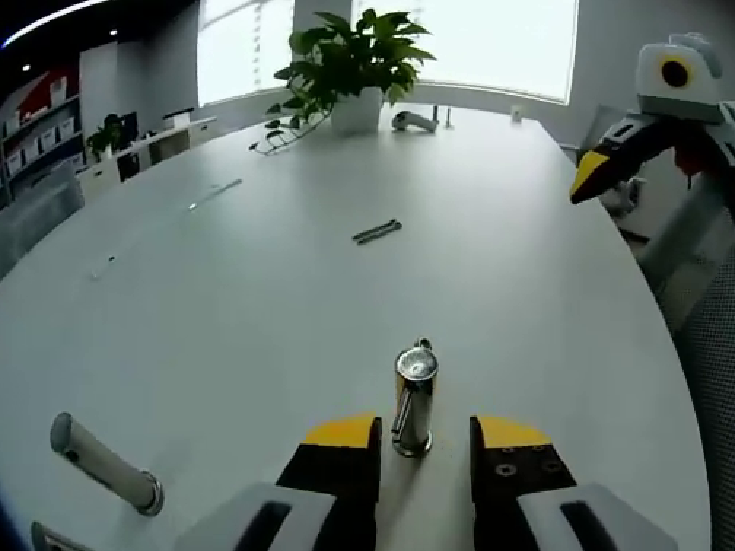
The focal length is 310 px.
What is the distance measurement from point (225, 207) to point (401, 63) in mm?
637

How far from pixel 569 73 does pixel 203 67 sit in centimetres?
387.7

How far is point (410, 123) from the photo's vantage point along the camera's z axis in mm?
786

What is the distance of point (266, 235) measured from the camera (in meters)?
0.30

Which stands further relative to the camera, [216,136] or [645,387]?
[216,136]

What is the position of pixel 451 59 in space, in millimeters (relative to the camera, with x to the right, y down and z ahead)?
(551, -1642, 1842)

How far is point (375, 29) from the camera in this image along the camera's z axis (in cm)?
60.8

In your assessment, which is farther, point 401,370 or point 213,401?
point 213,401

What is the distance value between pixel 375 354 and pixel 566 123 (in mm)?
2439

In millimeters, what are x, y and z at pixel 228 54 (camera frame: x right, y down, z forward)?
(-1710, -2459, 2573)

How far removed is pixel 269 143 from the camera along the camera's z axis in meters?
0.71

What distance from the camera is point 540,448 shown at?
76 millimetres

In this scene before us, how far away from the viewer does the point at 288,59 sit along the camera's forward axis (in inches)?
95.19

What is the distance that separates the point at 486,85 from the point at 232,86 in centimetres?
269.6

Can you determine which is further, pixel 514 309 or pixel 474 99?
pixel 474 99

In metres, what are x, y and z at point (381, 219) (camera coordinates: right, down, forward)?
(0.014, -0.058, 0.316)

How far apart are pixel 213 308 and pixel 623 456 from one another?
282 millimetres

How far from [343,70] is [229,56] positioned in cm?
319.3

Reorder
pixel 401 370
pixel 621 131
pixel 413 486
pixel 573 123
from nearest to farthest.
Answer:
pixel 401 370, pixel 413 486, pixel 621 131, pixel 573 123

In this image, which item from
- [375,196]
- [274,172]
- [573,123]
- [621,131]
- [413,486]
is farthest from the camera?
[573,123]

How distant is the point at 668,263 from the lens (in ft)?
0.66

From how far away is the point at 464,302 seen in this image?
20.6 cm

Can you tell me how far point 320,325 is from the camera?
0.643ft
